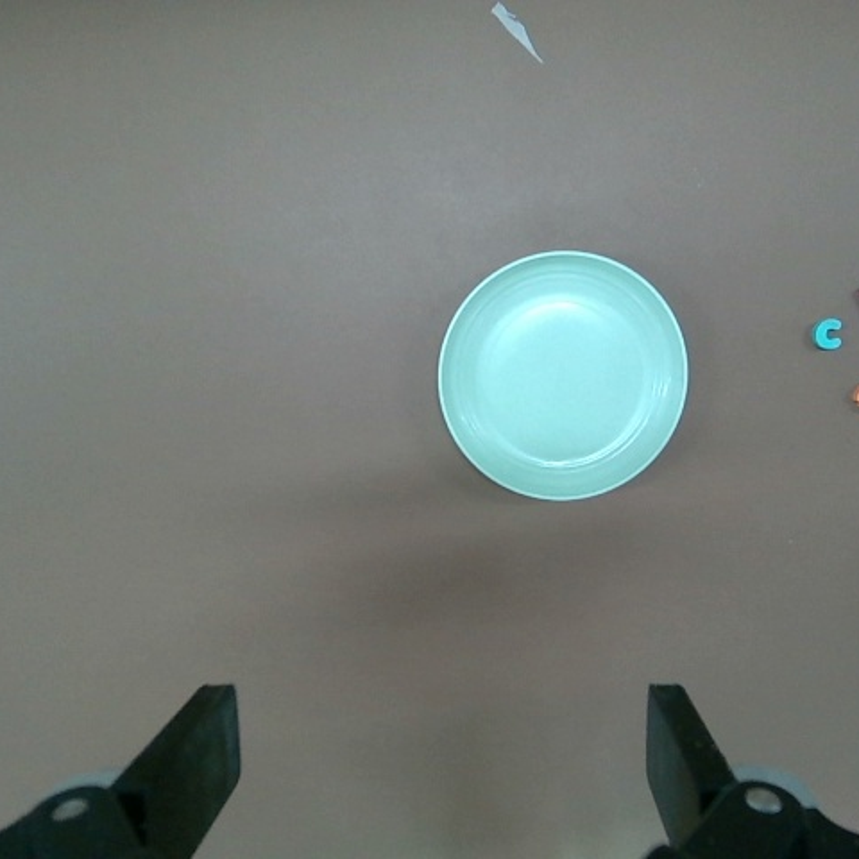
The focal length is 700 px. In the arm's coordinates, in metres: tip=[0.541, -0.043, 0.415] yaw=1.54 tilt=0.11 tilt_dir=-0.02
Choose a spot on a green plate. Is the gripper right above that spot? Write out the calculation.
Green plate: pixel (564, 371)
Going straight down, the gripper lands at: (475, 413)
Gap right in the picture ~ 0.073 m
Gap up in the picture ~ 0.031 m
Picture right, in the arm's axes = (cos(yaw), sin(yaw)) = (cos(1.54), sin(1.54)) = (0.031, 1.000)
Picture up, in the arm's axes = (-sin(yaw), cos(yaw)) = (-1.000, 0.031)
Move = gap right * picture right + gap up * picture up = 0.073 * (0.031, 1.000) + 0.031 * (-1.000, 0.031) = (-0.029, 0.074) m
Goal = tip + move = (0.541, -0.043) + (-0.029, 0.074) = (0.512, 0.031) m
Length of the move = sqrt((-0.029)**2 + 0.074**2) = 0.079 m
Lined up (within 0.02 m)? 0.079 >= 0.02, so no
